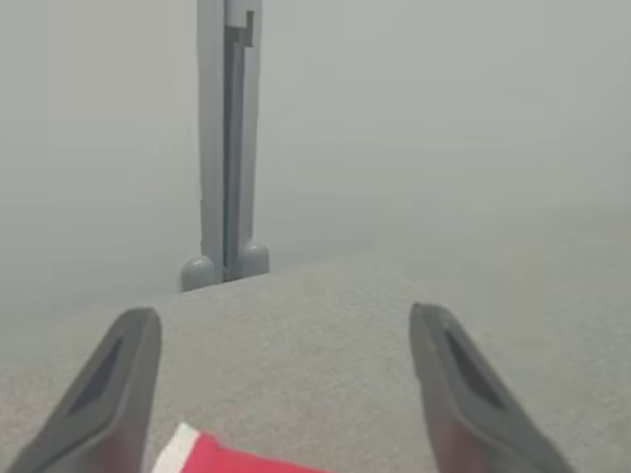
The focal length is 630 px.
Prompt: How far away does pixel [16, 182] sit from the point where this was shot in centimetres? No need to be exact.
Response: 58 centimetres

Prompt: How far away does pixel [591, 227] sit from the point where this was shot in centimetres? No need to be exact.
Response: 60 centimetres

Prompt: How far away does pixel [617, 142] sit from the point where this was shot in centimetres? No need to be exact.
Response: 111 centimetres

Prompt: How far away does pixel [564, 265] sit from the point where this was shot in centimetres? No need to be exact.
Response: 51 centimetres

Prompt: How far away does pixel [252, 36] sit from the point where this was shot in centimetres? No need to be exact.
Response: 67 centimetres

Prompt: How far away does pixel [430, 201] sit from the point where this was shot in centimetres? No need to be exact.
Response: 92 centimetres

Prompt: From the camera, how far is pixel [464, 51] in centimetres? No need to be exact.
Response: 84 centimetres

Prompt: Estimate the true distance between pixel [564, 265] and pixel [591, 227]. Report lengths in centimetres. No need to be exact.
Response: 11 centimetres

